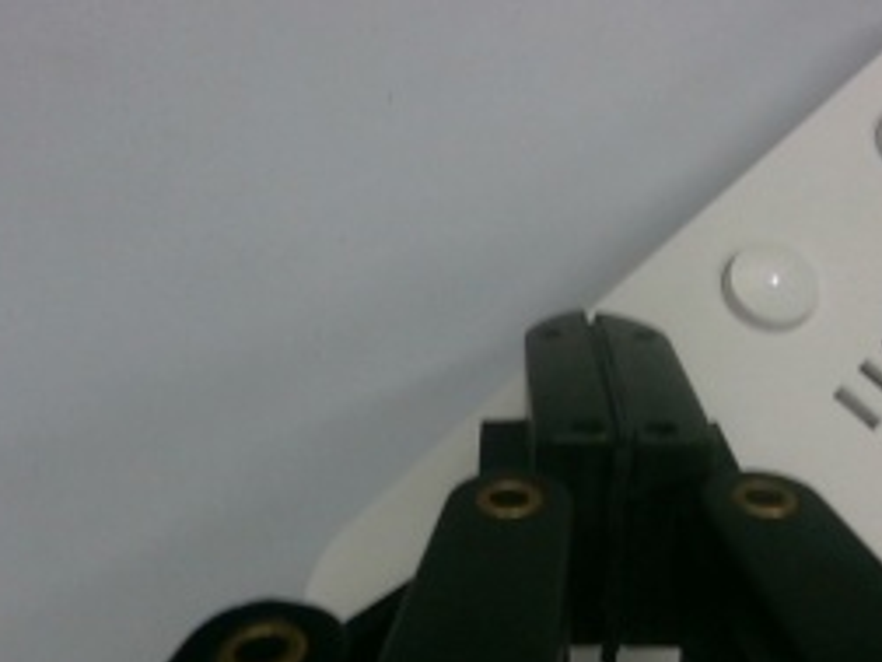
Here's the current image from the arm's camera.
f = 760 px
Along the viewing direction, how far away is the round button at column 768, row 285? Answer: ~118 millimetres.
What gripper opening do I need for the round button at column 768, row 285? Answer: ~15 millimetres.
